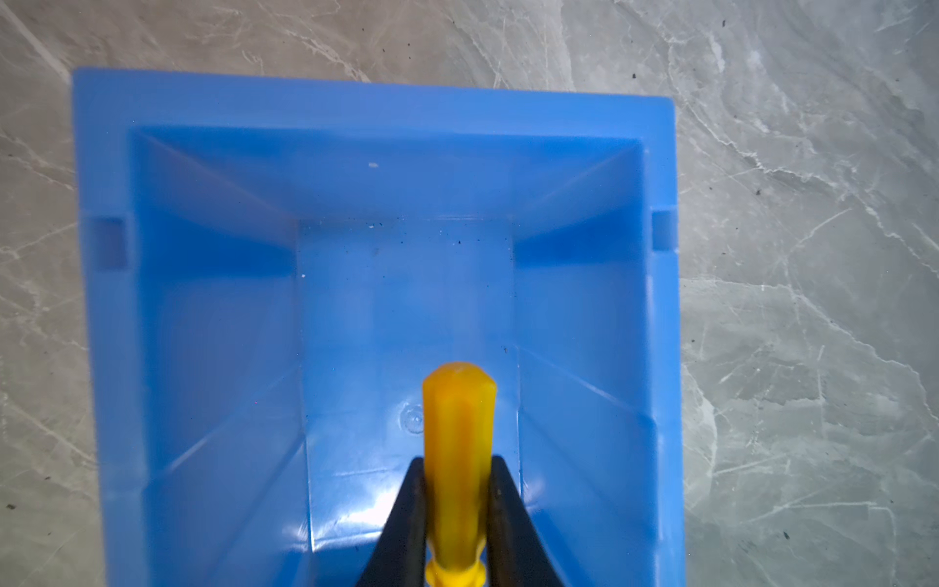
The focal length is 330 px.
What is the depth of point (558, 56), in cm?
21.2
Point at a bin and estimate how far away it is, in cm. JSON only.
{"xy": [330, 237], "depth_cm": 18.9}
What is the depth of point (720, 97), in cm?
23.4
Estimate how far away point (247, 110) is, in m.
0.08
